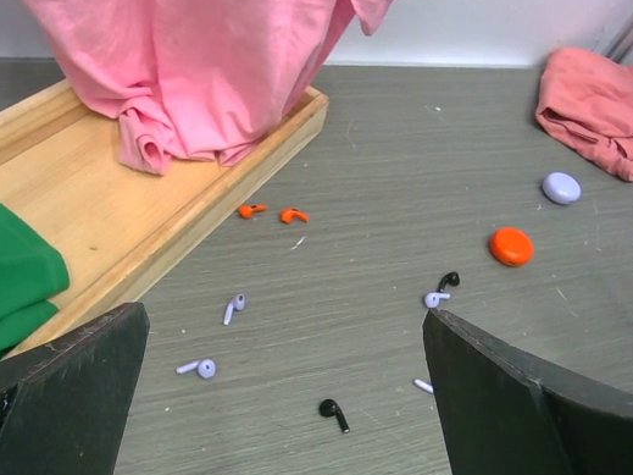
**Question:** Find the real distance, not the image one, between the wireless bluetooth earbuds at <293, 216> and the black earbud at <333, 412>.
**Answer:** approx. 21.9 cm

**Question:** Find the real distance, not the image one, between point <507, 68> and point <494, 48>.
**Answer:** approx. 4.3 cm

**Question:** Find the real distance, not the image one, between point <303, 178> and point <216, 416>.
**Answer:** approx. 30.1 cm

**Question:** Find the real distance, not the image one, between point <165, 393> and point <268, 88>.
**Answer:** approx. 31.9 cm

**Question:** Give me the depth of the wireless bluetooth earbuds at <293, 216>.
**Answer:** approx. 53.6 cm

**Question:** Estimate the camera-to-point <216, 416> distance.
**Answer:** approx. 39.1 cm

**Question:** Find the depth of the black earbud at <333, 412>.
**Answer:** approx. 41.0 cm

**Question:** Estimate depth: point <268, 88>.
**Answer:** approx. 50.6 cm

